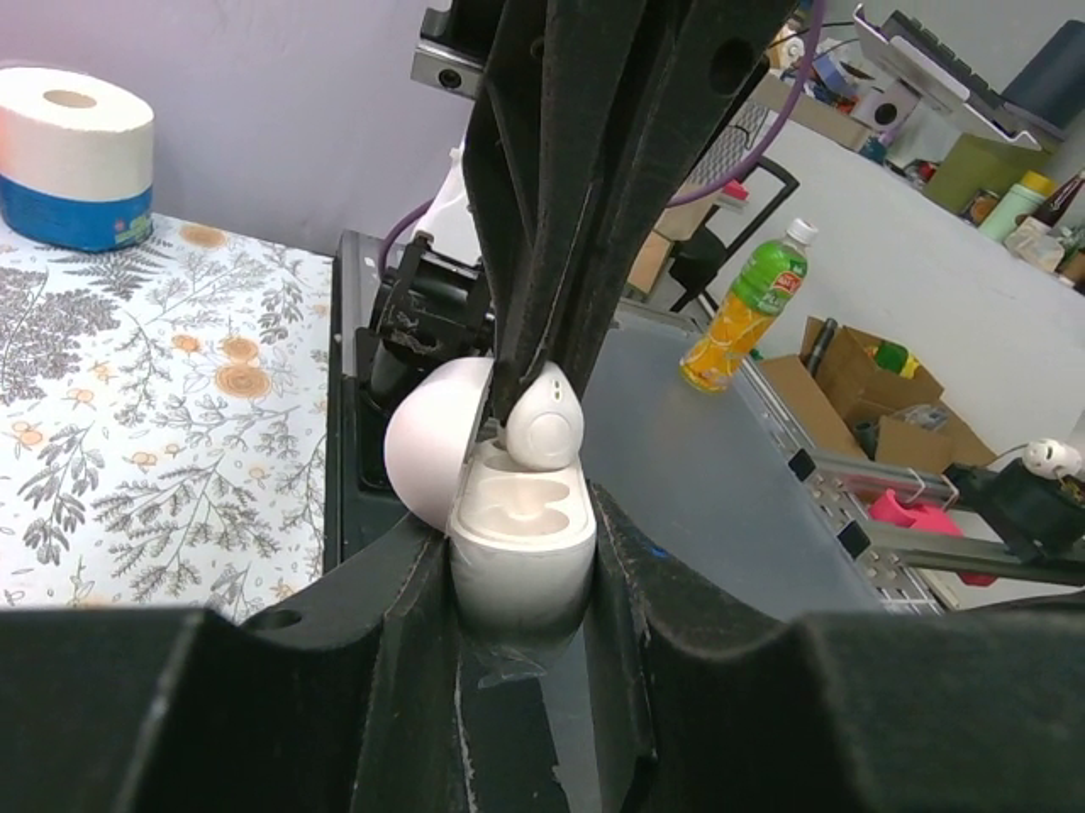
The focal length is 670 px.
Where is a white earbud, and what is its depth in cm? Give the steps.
Position in the image: (545, 431)
Edges: (518, 401), (580, 443)
Apparent size = sqrt((580 - 518)^2 + (443 - 401)^2) = 75 px
Real size: about 1.5 cm
Distance = focal length * real size / apparent size = 670 * 1.5 / 75 = 13.4 cm
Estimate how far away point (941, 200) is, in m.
2.28
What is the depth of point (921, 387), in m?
2.01
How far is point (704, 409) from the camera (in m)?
0.78
